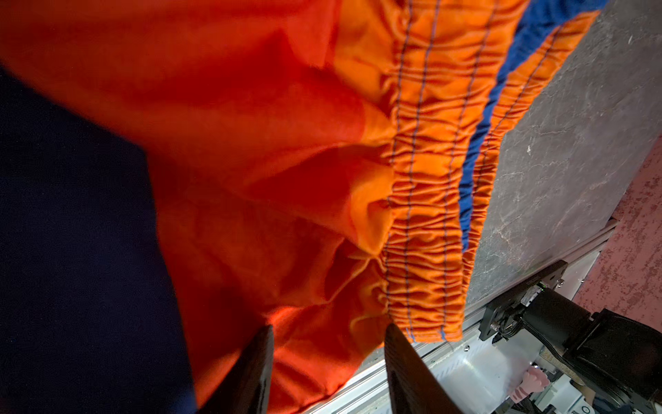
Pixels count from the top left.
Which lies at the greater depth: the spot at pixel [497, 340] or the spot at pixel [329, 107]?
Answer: spot at pixel [497, 340]
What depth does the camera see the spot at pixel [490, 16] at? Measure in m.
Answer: 0.062
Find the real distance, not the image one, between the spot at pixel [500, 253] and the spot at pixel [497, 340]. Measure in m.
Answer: 0.233
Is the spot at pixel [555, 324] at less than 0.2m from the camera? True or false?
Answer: False
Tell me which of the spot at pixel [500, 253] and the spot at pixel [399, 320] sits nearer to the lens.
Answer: spot at pixel [399, 320]
